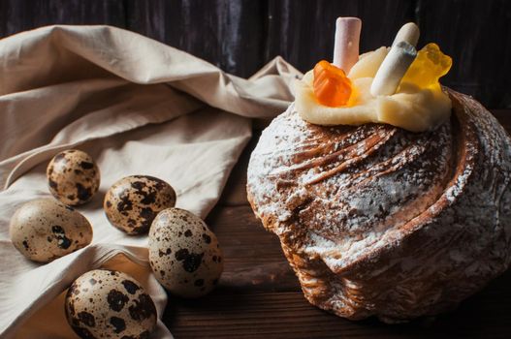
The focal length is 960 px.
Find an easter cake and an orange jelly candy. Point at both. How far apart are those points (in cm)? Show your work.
Easter cake: pixel (384, 184), depth ≈ 34.2 cm
Orange jelly candy: pixel (331, 84), depth ≈ 35.5 cm
Difference in the image plane ≈ 4.1 cm
Depth difference = 35.5 − 34.2 = 1.3 cm
Distance = √(difference in the image plane² + depth difference²) = √(4.1² + 1.3²) = 4.3 cm
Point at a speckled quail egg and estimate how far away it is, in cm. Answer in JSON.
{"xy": [184, 253], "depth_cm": 37.5}
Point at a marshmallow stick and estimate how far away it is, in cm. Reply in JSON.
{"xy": [346, 43], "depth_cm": 37.8}
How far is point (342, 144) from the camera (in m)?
0.35
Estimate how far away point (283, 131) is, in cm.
37.3
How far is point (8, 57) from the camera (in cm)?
50.3
